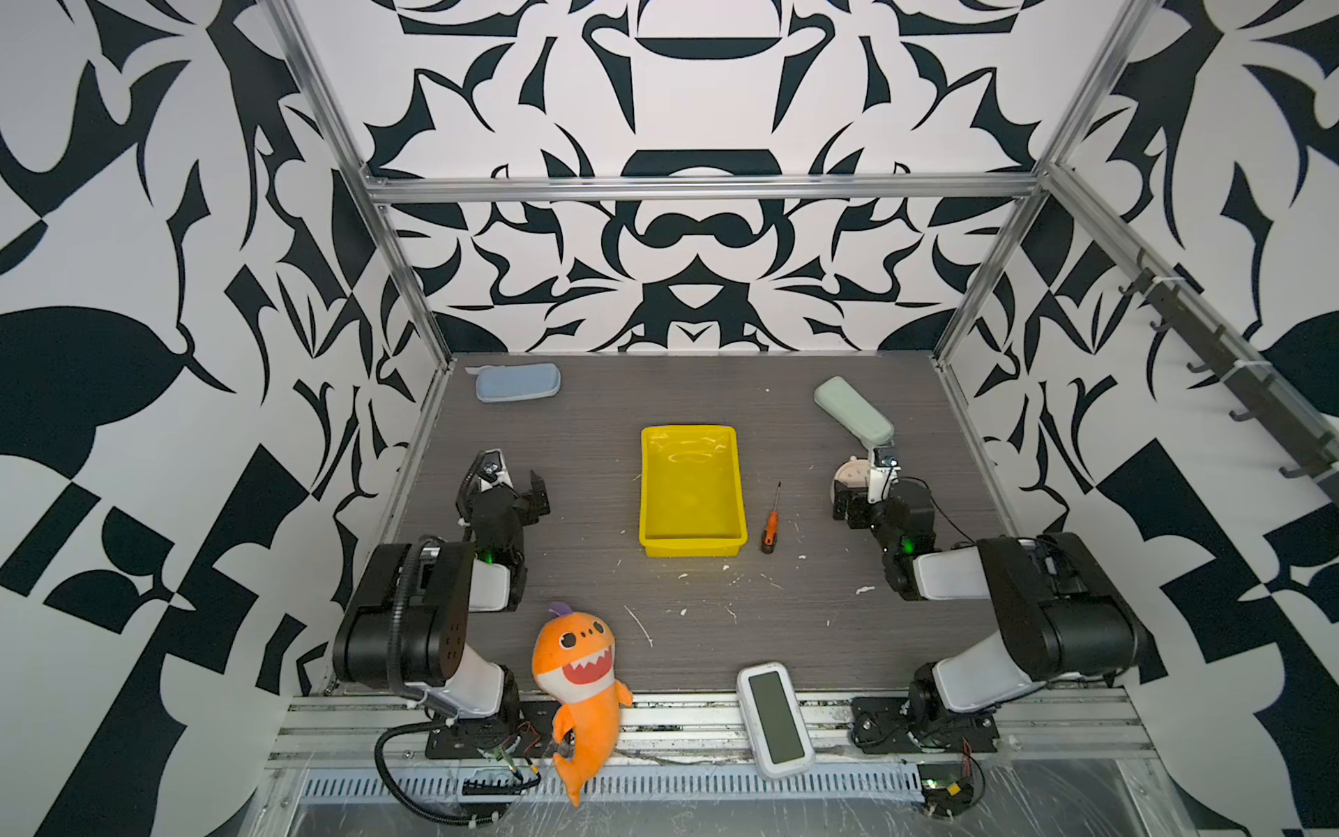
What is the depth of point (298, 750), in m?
0.740
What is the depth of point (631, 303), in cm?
117.0
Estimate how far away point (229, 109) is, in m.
0.686
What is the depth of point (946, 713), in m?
0.645
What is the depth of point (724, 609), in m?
0.865
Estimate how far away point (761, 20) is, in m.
0.771
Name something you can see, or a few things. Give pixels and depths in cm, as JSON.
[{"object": "yellow plastic bin", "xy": [692, 504], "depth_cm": 99.2}, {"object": "orange shark plush toy", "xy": [573, 653], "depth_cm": 74.2}]
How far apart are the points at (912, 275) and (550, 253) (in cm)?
76.0
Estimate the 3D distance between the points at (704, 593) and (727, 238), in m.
0.675
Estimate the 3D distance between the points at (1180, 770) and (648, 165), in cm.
120.4
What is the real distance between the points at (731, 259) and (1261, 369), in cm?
78.5
